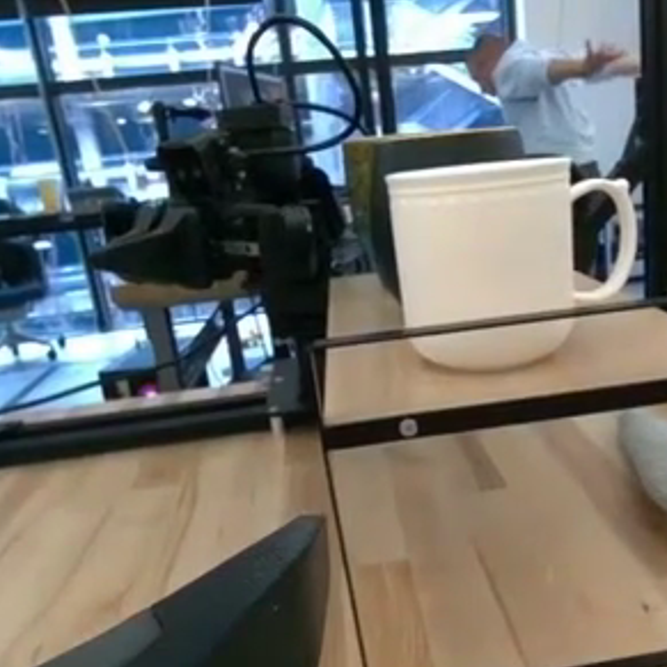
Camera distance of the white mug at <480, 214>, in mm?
331 millimeters
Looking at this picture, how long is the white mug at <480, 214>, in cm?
12.3 centimeters
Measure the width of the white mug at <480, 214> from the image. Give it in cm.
6.7 centimeters
